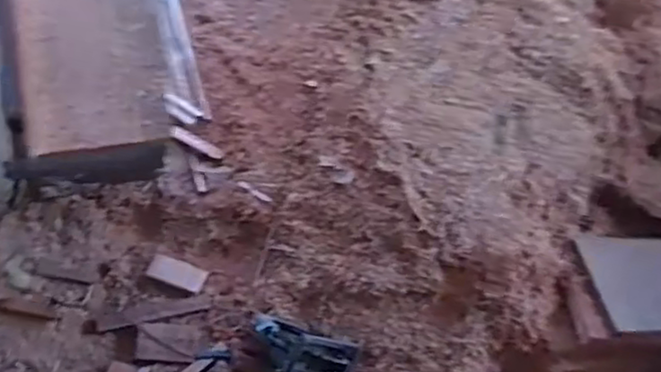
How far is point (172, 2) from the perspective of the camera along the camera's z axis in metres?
1.82

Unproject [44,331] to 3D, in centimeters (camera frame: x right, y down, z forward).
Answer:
(-66.1, 33.4, 148.2)

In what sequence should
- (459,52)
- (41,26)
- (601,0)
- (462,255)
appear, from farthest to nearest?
(601,0), (459,52), (462,255), (41,26)

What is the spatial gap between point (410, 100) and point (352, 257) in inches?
14.62

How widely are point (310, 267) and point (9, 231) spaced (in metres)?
0.74

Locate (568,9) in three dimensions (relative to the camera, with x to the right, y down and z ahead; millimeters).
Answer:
(546, -407, 1788)

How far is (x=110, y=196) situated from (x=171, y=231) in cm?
17.4

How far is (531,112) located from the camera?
1.62m

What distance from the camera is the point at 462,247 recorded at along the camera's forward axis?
1515mm

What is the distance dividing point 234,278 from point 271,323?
263 millimetres

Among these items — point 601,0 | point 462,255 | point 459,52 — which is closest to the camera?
point 462,255

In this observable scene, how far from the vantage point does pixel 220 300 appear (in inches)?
60.81

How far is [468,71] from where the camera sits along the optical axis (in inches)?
66.39

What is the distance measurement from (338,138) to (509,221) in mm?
409

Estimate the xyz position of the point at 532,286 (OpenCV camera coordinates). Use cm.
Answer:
(41.4, 21.5, 151.6)

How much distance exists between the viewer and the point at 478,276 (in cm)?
149.6

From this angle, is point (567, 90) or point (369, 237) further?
point (567, 90)

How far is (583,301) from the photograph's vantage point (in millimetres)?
1559

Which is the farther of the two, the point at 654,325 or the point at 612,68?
the point at 612,68

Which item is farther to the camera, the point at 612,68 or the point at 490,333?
the point at 612,68

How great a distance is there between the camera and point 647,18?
1816 millimetres

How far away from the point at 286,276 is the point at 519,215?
0.52m

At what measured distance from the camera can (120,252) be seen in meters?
1.60
